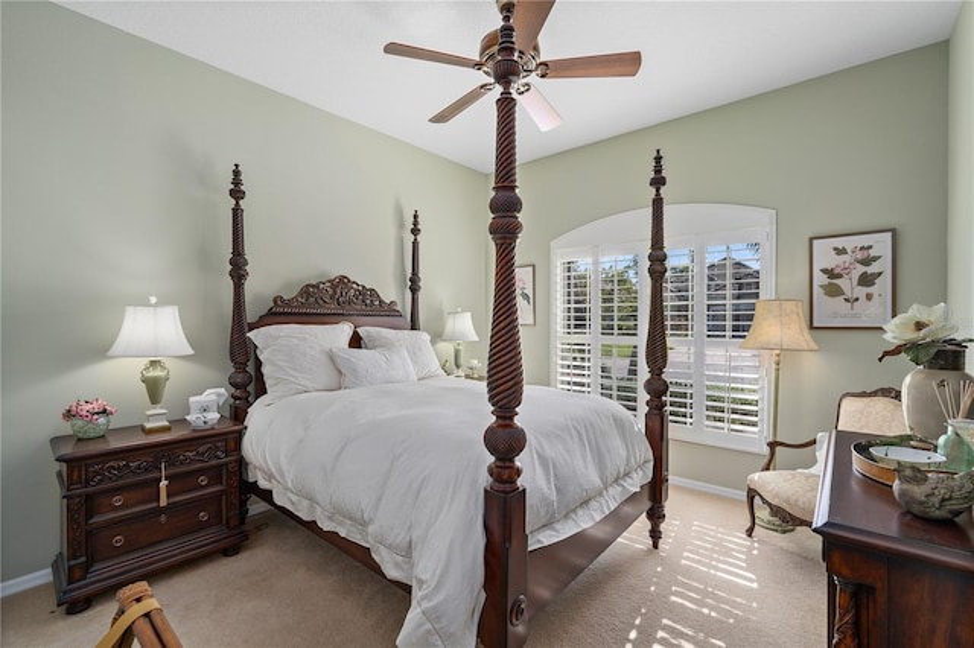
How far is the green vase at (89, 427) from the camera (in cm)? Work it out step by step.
Endpoints: (69, 426), (110, 423)
Physical size ≈ 21.1 cm
Apparent size = √((110 − 69)² + (426 − 423)²) = 41 px
Focal length ≈ 440 px
Distance from the camera = focal length × physical size / apparent size = 440 × 21.1 / 41 = 226.4 cm
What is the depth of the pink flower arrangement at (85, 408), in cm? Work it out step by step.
Endpoints: (62, 413), (115, 409)
Physical size ≈ 27.3 cm
Apparent size = √((115 − 62)² + (413 − 409)²) = 53 px
Distance from the camera = focal length × physical size / apparent size = 440 × 27.3 / 53 = 226.6 cm
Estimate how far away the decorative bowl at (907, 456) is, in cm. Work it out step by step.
Endpoints: (871, 454), (945, 458)
Physical size ≈ 20.5 cm
Apparent size = √((945 − 871)² + (458 − 454)²) = 74 px
Distance from the camera = focal length × physical size / apparent size = 440 × 20.5 / 74 = 121.9 cm
